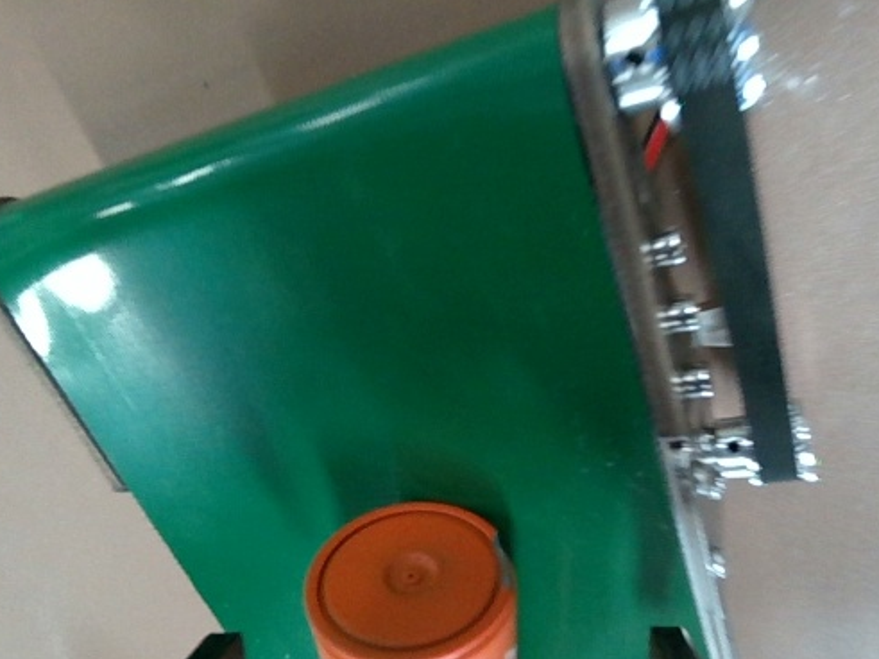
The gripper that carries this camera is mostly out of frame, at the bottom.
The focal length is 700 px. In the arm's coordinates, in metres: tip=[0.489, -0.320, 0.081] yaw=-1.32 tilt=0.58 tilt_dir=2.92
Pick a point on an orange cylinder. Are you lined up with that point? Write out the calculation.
Orange cylinder: at (410, 590)
Spot straight below the gripper: (450, 646)
Gap right in the image ≈ -0.005 m
Gap up in the image ≈ 0.028 m
Image right, in the arm's axes = (cos(yaw), sin(yaw)) = (cos(-1.32), sin(-1.32)) = (0.248, -0.969)
Image up, in the arm's axes = (-sin(yaw), cos(yaw)) = (0.969, 0.248)
Move = gap right × image right + gap up × image up = -0.005 × (0.248, -0.969) + 0.028 × (0.969, 0.248) = (0.026, 0.012) m
Target = tip + move = (0.489, -0.320) + (0.026, 0.012) = (0.515, -0.308) m
Length of the move = √(0.026² + 0.012²) = 0.029 m
Lined up (within 0.02 m)? 0.029 ≥ 0.02, so no
